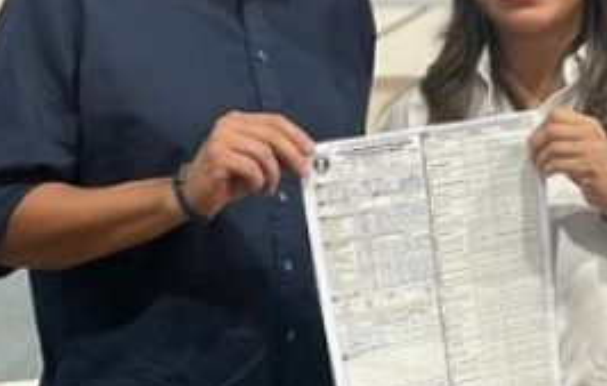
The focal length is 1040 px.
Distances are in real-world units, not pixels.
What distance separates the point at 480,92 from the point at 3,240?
65 centimetres

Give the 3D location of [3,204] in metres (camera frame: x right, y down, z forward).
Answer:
(-0.32, 0.01, 1.16)

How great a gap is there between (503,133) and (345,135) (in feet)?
0.69

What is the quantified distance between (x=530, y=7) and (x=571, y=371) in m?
0.46

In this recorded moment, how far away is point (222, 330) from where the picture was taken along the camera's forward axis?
127cm

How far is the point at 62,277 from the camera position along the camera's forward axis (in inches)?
50.2

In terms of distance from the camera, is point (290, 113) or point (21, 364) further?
point (21, 364)

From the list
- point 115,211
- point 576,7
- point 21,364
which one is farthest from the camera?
point 21,364

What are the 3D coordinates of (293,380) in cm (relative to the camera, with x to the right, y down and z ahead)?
(-1, 23, 131)

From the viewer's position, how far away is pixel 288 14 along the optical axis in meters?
1.32

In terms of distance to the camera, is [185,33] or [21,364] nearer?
[185,33]

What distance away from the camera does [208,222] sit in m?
1.24

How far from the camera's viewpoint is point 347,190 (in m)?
1.17

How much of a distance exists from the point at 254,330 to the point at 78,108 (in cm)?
34

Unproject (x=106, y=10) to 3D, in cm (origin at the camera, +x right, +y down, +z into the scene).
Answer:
(-23, -21, 121)

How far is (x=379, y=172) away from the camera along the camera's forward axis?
118cm

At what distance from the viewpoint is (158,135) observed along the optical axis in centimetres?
121

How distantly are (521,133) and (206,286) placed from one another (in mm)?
416

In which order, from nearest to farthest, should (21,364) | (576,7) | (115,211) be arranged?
(115,211), (576,7), (21,364)

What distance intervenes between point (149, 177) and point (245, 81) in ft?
0.53

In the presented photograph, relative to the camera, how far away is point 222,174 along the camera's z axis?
3.51 feet

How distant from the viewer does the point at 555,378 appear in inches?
49.6
